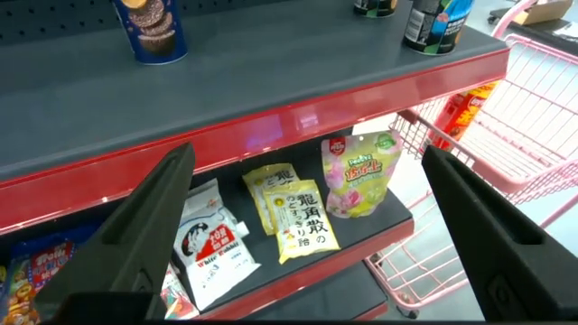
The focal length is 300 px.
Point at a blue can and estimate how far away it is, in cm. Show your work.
Pixel: (147, 16)
Edge pixels: (127, 35), (180, 21)
Apparent size = √((180 - 127)² + (35 - 21)²) = 55 px
Real size ≈ 6.2 cm
Depth = focal length · real size / apparent size = 300 · 6.2 / 55 = 33.8 cm
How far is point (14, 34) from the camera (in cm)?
40.9
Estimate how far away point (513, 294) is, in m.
0.07
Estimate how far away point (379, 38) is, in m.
0.40
